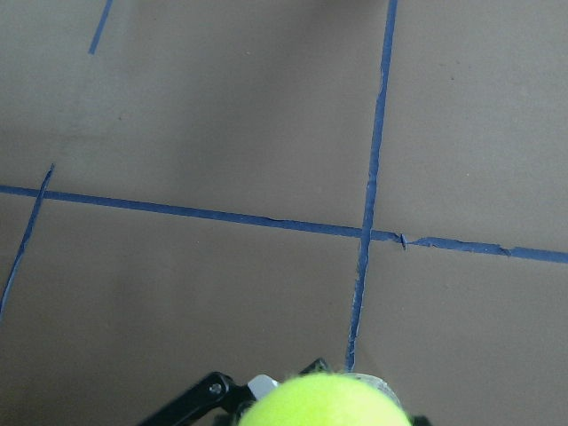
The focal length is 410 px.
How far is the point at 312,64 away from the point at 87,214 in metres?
0.322

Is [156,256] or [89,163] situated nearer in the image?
[156,256]

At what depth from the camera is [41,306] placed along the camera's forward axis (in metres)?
0.463

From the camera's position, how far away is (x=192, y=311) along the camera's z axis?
0.429m

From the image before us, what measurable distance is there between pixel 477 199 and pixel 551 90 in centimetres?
14.4

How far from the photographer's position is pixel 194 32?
0.538 metres

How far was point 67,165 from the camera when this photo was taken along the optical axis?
514 mm

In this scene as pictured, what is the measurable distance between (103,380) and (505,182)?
45.5 centimetres

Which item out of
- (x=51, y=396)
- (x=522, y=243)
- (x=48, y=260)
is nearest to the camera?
(x=522, y=243)

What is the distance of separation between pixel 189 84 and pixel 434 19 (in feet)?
0.994

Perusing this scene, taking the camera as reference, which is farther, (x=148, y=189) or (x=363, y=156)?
(x=148, y=189)

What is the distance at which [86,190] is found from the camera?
0.498 meters

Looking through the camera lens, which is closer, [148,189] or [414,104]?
[414,104]

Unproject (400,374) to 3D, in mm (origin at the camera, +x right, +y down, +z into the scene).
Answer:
(105, 149, 374)

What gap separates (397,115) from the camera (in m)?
0.449

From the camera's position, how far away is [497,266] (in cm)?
38.5

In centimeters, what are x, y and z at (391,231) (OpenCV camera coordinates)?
(10.8, 2.0, 41.4)

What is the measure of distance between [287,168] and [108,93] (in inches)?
10.55

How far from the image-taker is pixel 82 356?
1.432 feet

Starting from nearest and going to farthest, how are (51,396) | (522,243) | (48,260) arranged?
(522,243) → (51,396) → (48,260)

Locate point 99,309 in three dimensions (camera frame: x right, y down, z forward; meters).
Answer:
(-0.203, 0.107, 0.449)

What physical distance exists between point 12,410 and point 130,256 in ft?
0.658

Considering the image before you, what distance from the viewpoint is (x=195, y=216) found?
18.10 inches
